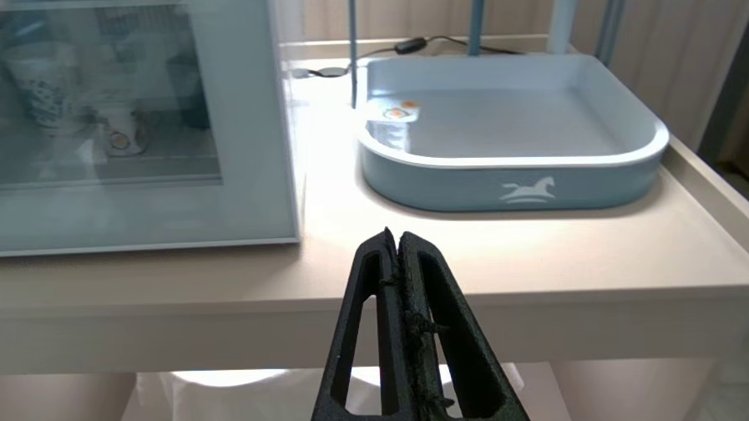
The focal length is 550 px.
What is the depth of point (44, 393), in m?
0.751
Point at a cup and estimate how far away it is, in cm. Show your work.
Pixel: (39, 63)
Opposite edges: (35, 42), (58, 135)
Span in pixels = sqrt((58 - 35)**2 + (135 - 42)**2) = 96 px
Physical span ~ 7.1 cm
Depth = focal length * physical span / span in pixels = 550 * 7.1 / 96 = 40.7 cm
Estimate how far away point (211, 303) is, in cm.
47.7
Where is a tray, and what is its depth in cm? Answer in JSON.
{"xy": [518, 131], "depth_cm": 71.7}
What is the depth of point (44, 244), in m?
0.513
